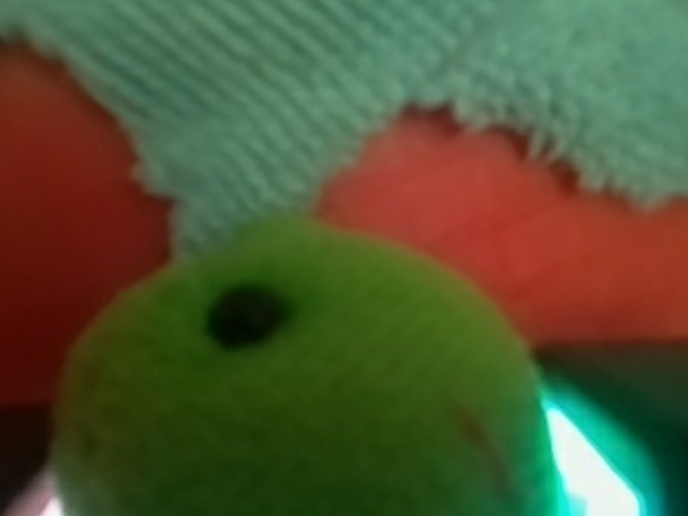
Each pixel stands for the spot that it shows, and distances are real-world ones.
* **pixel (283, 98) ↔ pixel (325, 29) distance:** 9 mm
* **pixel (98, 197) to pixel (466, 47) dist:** 45 mm
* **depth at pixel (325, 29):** 77 mm
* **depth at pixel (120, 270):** 82 mm
